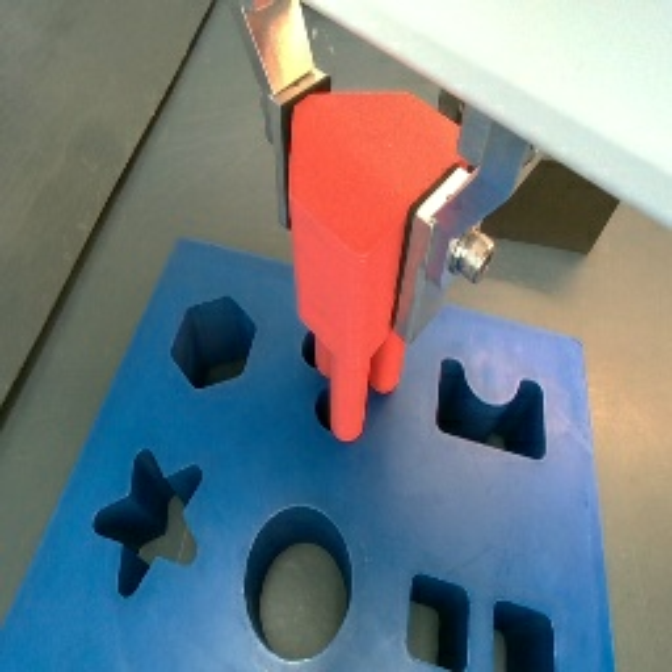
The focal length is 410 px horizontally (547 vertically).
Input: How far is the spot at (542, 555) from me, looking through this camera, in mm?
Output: 168
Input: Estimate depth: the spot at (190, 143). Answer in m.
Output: 0.353
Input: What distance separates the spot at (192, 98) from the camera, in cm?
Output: 38.2
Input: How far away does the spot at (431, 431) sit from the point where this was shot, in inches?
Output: 7.5
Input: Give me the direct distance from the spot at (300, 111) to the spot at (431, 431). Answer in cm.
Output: 11.8
